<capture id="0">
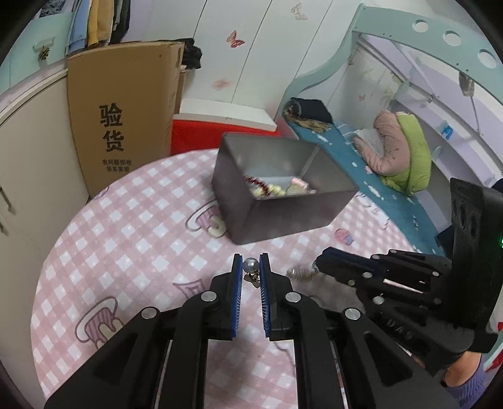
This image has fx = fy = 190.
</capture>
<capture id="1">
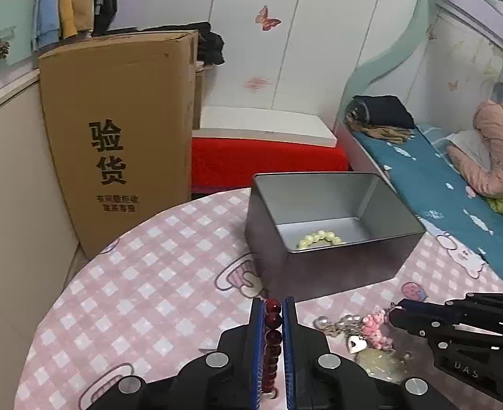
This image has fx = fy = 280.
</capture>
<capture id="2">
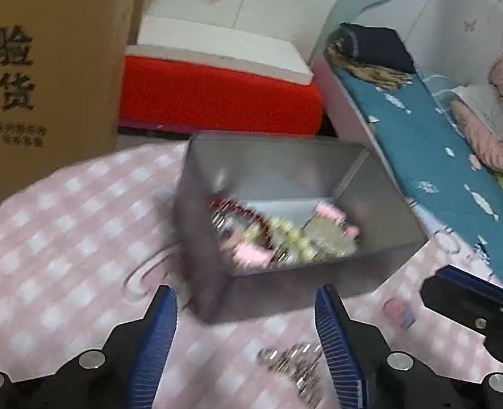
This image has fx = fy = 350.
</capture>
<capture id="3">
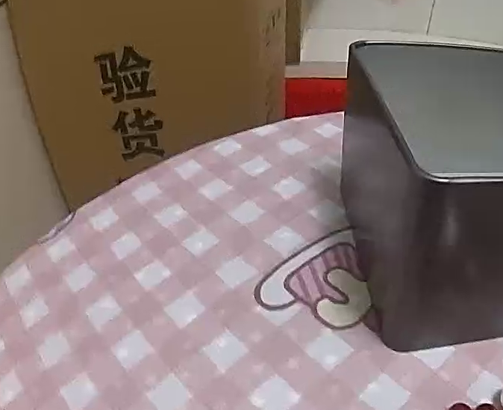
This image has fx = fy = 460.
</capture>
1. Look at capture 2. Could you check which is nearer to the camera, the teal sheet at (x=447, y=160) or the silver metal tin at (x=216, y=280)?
When the teal sheet at (x=447, y=160) and the silver metal tin at (x=216, y=280) are compared by distance to the camera, the closer is the silver metal tin.
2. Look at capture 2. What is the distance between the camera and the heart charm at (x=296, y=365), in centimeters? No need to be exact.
The heart charm at (x=296, y=365) lies at roughly 20 centimetres from the camera.
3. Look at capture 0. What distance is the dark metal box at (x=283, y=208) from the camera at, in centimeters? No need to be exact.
The dark metal box at (x=283, y=208) appears at a camera distance of 16 centimetres.
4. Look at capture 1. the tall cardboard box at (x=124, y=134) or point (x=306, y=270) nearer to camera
Between the tall cardboard box at (x=124, y=134) and point (x=306, y=270), the one more in the foreground is point (x=306, y=270).
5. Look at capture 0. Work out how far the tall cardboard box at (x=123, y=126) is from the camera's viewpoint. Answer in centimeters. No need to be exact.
The estimated depth of the tall cardboard box at (x=123, y=126) from the camera is 59 centimetres.
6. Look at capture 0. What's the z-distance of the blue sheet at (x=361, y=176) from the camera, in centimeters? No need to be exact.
Along the camera's viewing axis, the blue sheet at (x=361, y=176) is 110 centimetres out.
